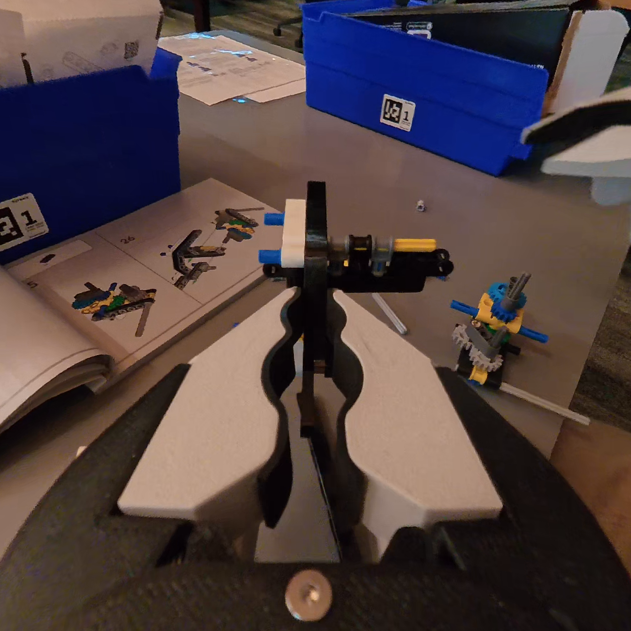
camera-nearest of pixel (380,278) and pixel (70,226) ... Pixel (380,278).
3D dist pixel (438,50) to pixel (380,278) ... 351 millimeters.
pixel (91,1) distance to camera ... 222 millimeters.
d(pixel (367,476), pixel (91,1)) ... 286 millimeters.
